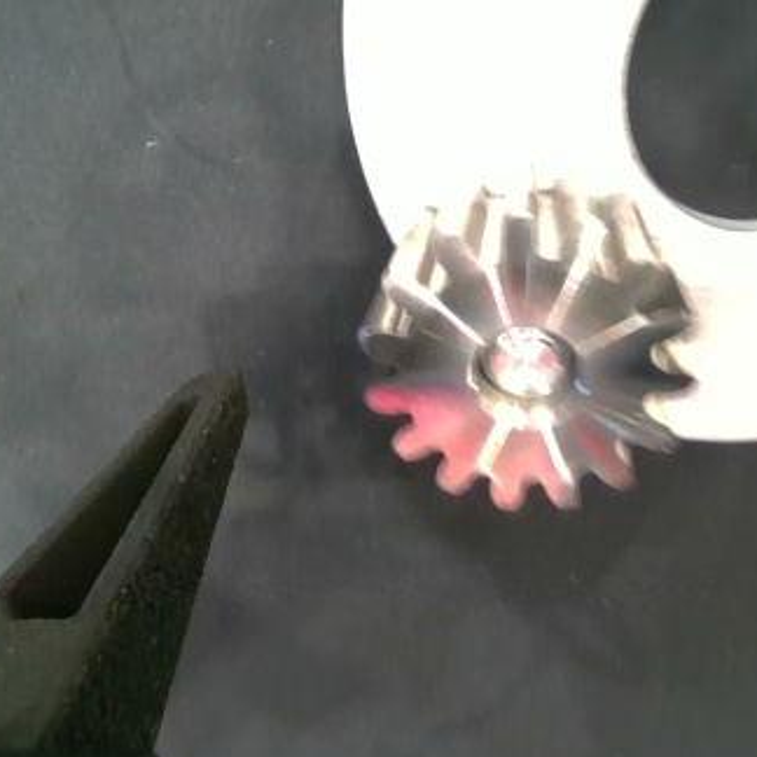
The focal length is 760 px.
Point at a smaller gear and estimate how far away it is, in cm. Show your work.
Location: (526, 316)
Edges: (368, 353), (662, 341)
Span in the image = √((662 − 368)² + (353 − 341)²) = 294 px
Physical span ≈ 4.2 cm
Depth = focal length × physical span ÷ span in the image = 760 × 4.2 ÷ 294 = 10.9 cm
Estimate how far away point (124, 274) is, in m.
0.153
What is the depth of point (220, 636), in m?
0.211
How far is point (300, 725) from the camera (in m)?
0.231
